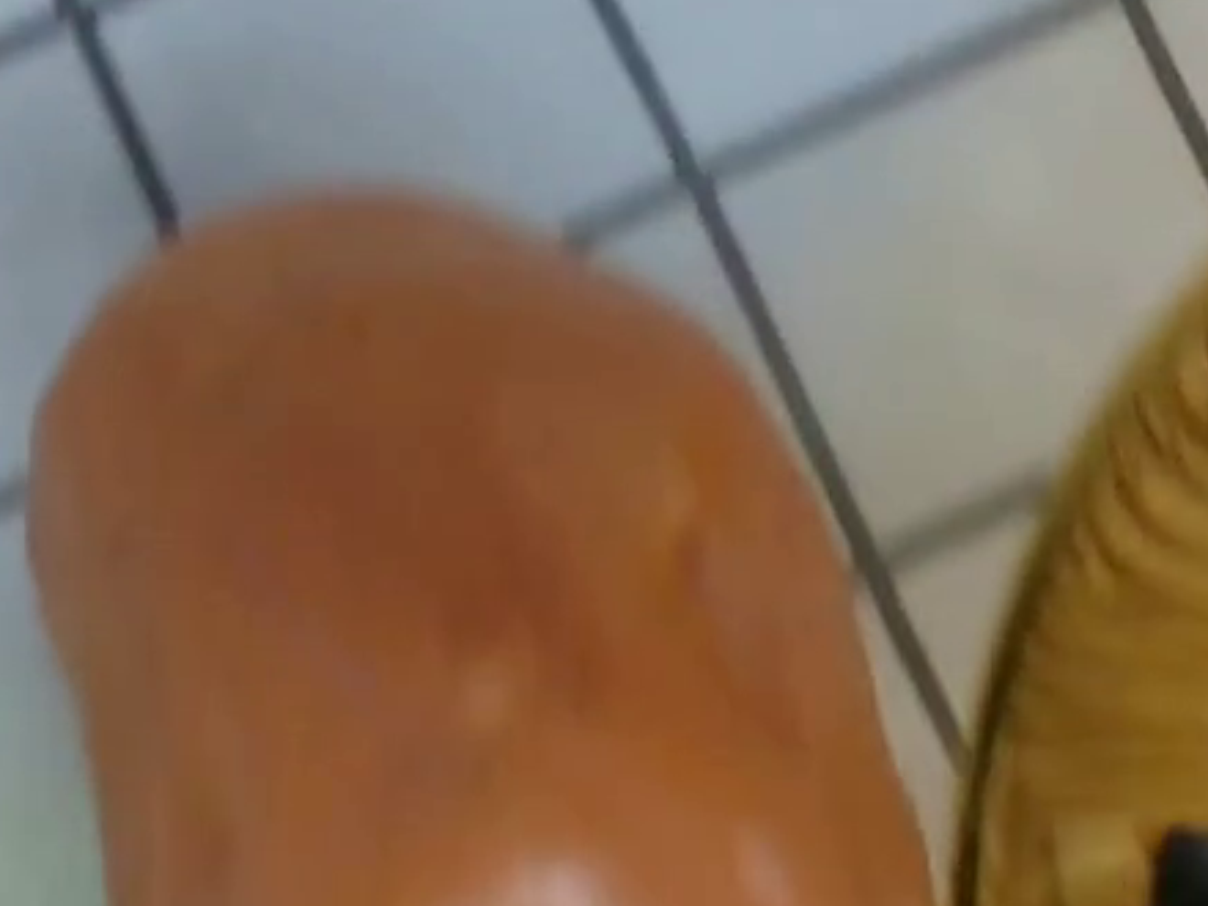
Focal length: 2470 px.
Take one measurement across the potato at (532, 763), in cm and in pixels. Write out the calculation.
Real span ≈ 6.1 cm
Edge pixels: (106, 881), (868, 672)
Span in the image = √((868 - 106)² + (881 - 672)²) = 790 px
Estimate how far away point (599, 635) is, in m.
0.173
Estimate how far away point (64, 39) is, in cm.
23.8
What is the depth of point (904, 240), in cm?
24.0
